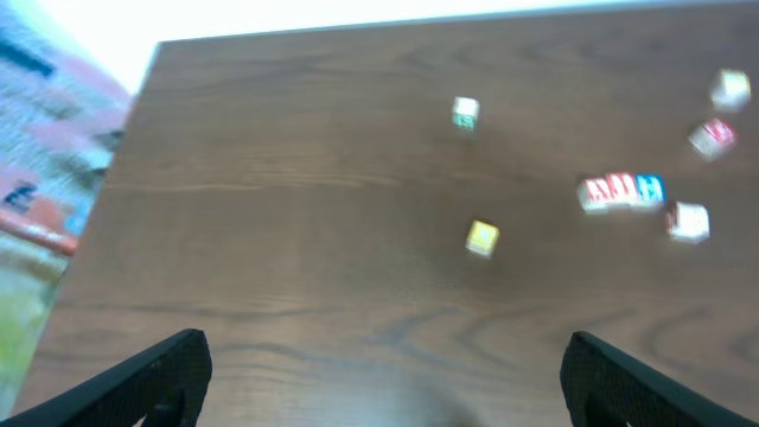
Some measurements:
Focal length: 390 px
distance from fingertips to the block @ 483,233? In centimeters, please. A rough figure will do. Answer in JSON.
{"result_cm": 42}
